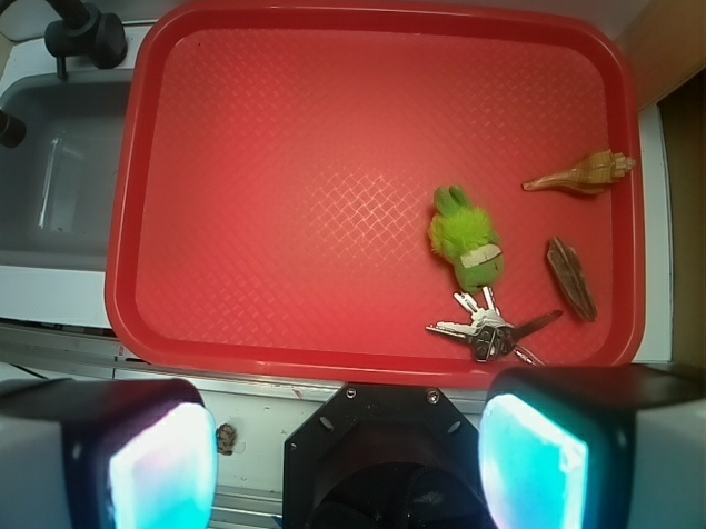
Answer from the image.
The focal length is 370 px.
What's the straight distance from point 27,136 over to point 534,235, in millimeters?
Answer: 458
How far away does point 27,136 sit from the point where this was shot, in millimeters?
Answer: 306
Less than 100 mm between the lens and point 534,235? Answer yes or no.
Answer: No
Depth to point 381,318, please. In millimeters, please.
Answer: 288
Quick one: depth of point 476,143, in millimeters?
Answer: 299
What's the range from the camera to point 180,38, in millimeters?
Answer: 308
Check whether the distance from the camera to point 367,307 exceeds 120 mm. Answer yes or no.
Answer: Yes
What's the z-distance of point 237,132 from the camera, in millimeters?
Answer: 301
